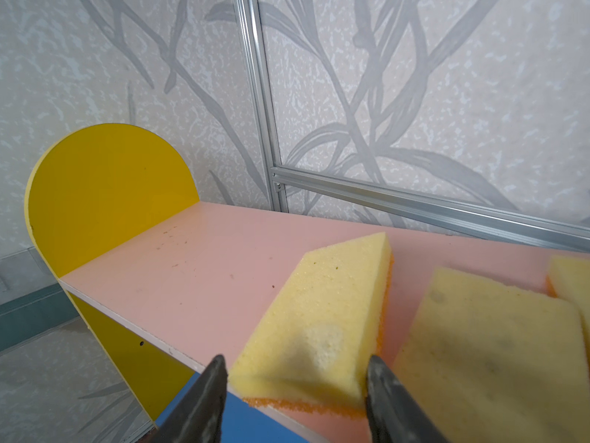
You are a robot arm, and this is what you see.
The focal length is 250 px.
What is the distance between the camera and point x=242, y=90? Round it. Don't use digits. Fifty-three centimetres.
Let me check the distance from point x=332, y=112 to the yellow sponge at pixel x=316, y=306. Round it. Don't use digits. Thirty-nine centimetres.
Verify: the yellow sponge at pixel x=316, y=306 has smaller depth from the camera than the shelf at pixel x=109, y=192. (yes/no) Yes.
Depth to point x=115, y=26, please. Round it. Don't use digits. Thirty-eight centimetres.
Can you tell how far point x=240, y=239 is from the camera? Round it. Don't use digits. Twenty-nine centimetres.
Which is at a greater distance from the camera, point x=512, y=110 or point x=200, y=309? Point x=512, y=110.
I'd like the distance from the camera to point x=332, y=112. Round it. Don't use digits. Forty-five centimetres.
